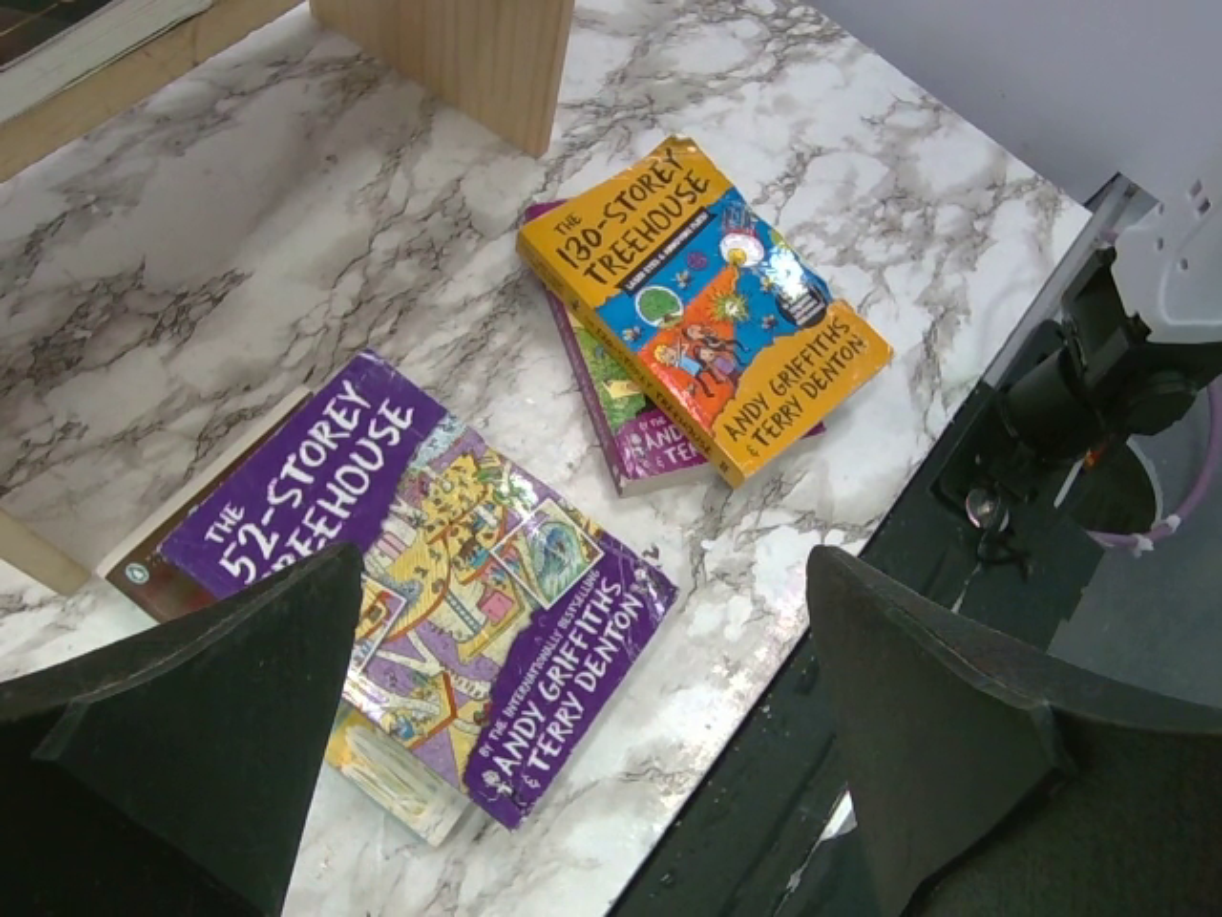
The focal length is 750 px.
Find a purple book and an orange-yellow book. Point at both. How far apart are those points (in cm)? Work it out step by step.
Purple book: at (506, 612), depth ≈ 34.0 cm
Orange-yellow book: at (690, 287), depth ≈ 44.3 cm
Offset in the image plane ≈ 19.6 cm
Depth offset = 44.3 − 34.0 = 10.3 cm
Straight-line distance = √(offset in the image plane² + depth offset²) = √(19.6² + 10.3²) = 22.1 cm
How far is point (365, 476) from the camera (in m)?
0.349
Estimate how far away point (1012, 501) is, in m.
0.481
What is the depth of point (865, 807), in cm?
11.6
